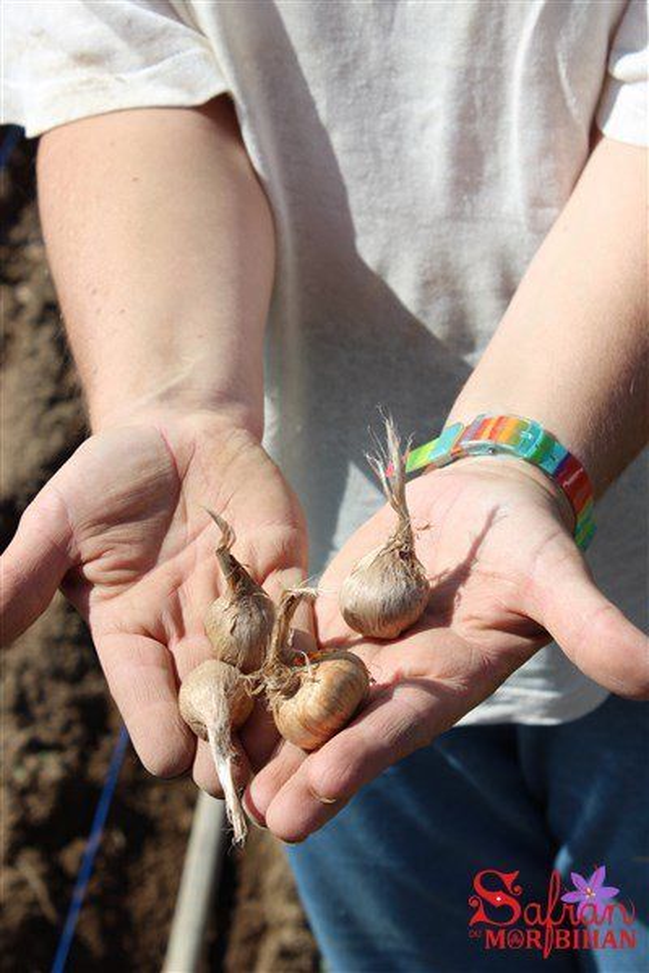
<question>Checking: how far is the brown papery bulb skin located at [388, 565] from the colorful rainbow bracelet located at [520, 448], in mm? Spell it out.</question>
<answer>Sixty-two millimetres.</answer>
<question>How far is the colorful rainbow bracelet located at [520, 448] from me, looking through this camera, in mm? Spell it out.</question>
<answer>Six hundred seventy-six millimetres.</answer>
